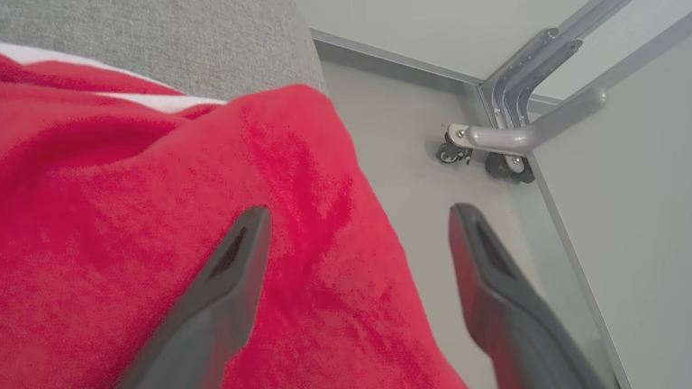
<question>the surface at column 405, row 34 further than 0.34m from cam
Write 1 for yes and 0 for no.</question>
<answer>1</answer>
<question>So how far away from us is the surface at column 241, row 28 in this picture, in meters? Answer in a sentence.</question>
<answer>The surface at column 241, row 28 has a depth from the camera of 0.219m.</answer>
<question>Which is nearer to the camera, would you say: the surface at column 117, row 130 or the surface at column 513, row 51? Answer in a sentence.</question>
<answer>Of the surface at column 513, row 51 and the surface at column 117, row 130, the one nearer the lens is the surface at column 117, row 130.</answer>
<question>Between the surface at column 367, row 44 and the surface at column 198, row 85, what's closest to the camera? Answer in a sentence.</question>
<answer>In this photo, of the surface at column 367, row 44 and the surface at column 198, row 85, the one closer to the camera is the surface at column 198, row 85.</answer>
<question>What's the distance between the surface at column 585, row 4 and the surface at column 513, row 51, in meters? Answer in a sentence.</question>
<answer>The distance from the surface at column 585, row 4 to the surface at column 513, row 51 is 0.119m.</answer>
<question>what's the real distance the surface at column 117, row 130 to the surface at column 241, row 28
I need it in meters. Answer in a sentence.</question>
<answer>Measured point to point, the surface at column 117, row 130 and the surface at column 241, row 28 are 0.120m apart.</answer>
